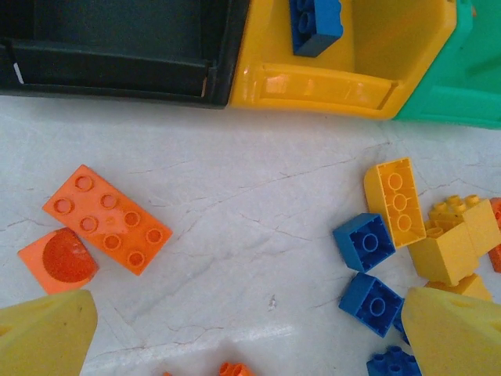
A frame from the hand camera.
To carry the yellow oblong brick at (x=395, y=200) over to the orange oblong brick at (x=106, y=220), should the arm head toward the right side of the frame?
no
If the gripper closed right now aiming at the orange oblong brick at (x=106, y=220), on which side of the orange oblong brick at (x=106, y=220), from the camera's view, would the gripper close, right or left?
right
Sorting the image centre and the yellow oblong brick at (x=395, y=200) by x descending, which comes first, the object or the centre?
the object
Is it true that the yellow block at (x=455, y=245) is anywhere but the left half of the image?
yes
